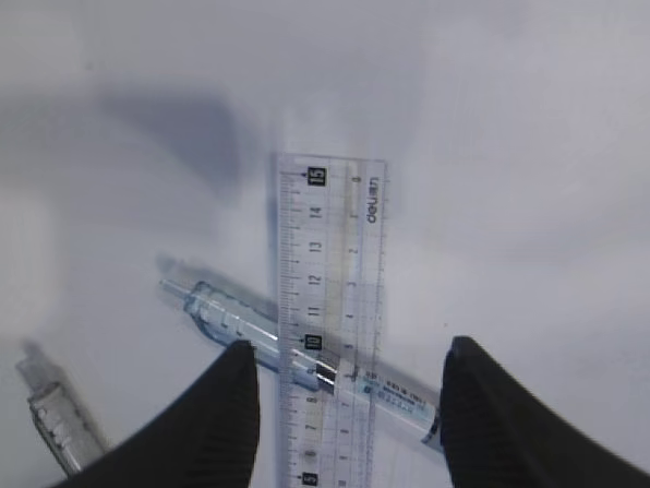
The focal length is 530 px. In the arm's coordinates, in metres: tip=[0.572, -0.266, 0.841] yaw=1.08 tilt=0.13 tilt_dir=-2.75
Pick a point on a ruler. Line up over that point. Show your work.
Ruler: pixel (330, 197)
Where the gripper would land: (356, 285)
Offset right in the image ~ -0.007 m
Offset up in the image ~ 0.027 m
Image right, in the arm's axes = (cos(yaw), sin(yaw)) = (cos(1.08), sin(1.08)) = (0.471, 0.882)
Image up, in the arm's axes = (-sin(yaw), cos(yaw)) = (-0.882, 0.471)
Move = offset right * image right + offset up * image up = -0.007 * (0.471, 0.882) + 0.027 * (-0.882, 0.471) = (-0.027, 0.007) m
New position = tip + move = (0.572, -0.266) + (-0.027, 0.007) = (0.545, -0.259) m
Distance to move = sqrt((-0.027)**2 + 0.007**2) = 0.028 m
Lined up before the move (within 0.02 m)? 0.028 >= 0.02, so no
